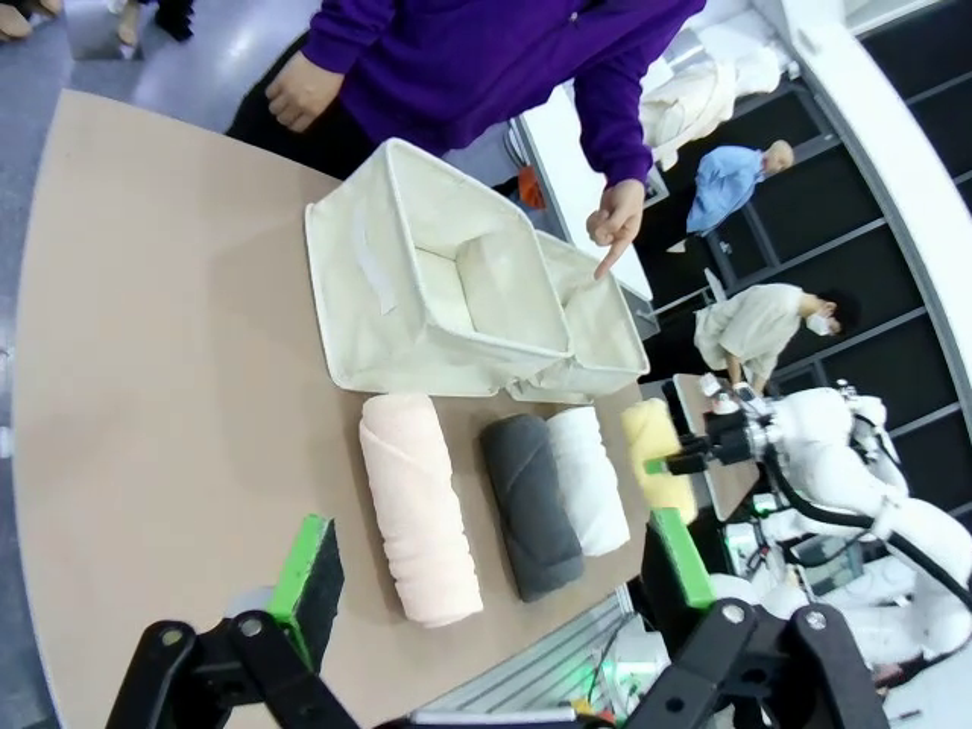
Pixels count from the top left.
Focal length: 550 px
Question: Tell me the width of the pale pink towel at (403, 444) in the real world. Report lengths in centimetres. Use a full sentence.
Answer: The estimated width of the pale pink towel at (403, 444) is 7.7 cm.

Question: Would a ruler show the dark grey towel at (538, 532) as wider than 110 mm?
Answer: No.

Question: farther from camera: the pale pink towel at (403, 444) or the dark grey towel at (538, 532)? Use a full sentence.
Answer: Of the pale pink towel at (403, 444) and the dark grey towel at (538, 532), the camera is farther from the dark grey towel.

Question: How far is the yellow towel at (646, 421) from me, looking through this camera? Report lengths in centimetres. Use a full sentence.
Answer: Measured from the camera, the yellow towel at (646, 421) is 84.3 cm away.

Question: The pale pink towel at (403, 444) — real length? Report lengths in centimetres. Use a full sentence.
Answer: From one end to the other, the pale pink towel at (403, 444) is roughly 21.5 cm.

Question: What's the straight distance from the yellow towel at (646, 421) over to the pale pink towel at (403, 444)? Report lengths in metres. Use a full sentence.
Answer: Measured in 3D, the distance from the yellow towel at (646, 421) to the pale pink towel at (403, 444) is 0.484 m.

